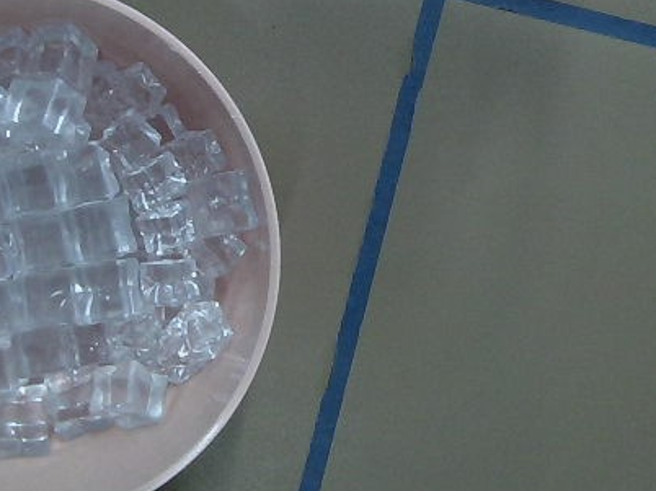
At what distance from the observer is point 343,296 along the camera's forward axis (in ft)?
1.21

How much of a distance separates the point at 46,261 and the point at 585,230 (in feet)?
0.81

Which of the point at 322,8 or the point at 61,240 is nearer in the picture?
the point at 61,240

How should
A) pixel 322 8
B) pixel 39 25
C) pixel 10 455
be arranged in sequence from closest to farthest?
1. pixel 39 25
2. pixel 10 455
3. pixel 322 8

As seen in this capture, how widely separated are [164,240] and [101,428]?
0.08 meters

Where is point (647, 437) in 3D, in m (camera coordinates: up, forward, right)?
(-0.093, 0.382, 0.155)

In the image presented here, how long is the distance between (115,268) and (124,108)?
0.07 m

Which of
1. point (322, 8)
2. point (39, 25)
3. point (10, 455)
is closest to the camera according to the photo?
point (39, 25)

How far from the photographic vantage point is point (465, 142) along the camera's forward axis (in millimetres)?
364

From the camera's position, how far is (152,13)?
13.85 inches

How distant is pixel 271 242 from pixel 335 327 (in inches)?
4.13

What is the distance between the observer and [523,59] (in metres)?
0.36

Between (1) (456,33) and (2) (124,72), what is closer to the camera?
(2) (124,72)

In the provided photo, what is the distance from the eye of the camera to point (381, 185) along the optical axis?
14.32 inches

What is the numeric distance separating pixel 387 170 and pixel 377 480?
0.15 m

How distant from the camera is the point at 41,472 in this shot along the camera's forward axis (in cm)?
30.8

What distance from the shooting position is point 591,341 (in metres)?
0.38

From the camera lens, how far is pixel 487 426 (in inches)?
14.87

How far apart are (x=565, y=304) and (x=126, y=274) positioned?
0.686 feet

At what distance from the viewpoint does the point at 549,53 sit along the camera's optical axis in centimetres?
36.2

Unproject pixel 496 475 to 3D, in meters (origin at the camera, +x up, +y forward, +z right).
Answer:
(-0.112, 0.380, 0.082)

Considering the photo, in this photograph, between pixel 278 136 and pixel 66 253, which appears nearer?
pixel 66 253

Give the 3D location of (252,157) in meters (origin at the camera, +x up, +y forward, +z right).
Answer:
(0.032, 0.269, -0.027)
